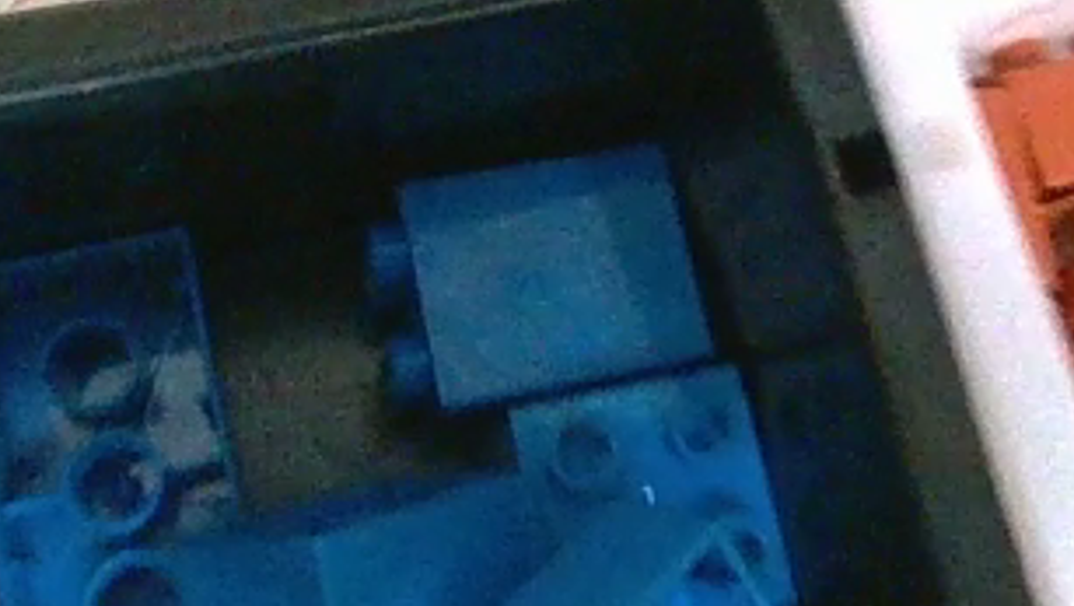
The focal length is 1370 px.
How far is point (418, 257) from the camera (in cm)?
18.3
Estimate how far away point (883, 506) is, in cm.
15.0
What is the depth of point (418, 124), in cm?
17.1
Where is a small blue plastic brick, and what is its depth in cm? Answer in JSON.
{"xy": [530, 281], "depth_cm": 18.4}
